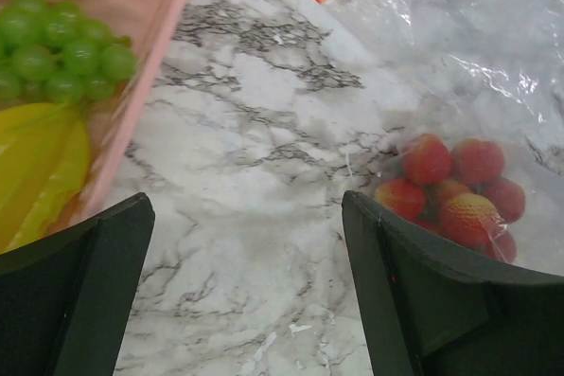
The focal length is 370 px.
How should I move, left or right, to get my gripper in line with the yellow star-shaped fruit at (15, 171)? left
